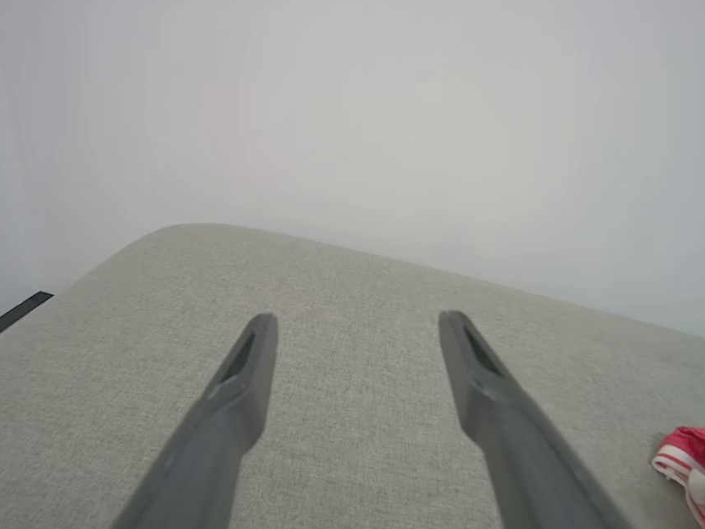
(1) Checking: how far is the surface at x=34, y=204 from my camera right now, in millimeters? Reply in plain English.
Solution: Measured from the camera, the surface at x=34, y=204 is 719 millimeters away.
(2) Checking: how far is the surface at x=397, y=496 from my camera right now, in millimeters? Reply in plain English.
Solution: Measured from the camera, the surface at x=397, y=496 is 220 millimeters away.
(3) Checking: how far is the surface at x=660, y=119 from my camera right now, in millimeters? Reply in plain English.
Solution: Measured from the camera, the surface at x=660, y=119 is 515 millimeters away.
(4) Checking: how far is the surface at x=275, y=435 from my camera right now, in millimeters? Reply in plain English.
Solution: Measured from the camera, the surface at x=275, y=435 is 241 millimeters away.
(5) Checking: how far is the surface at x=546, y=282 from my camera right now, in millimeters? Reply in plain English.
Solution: Measured from the camera, the surface at x=546, y=282 is 649 millimeters away.
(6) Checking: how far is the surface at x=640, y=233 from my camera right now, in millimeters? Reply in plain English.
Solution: Measured from the camera, the surface at x=640, y=233 is 593 millimeters away.
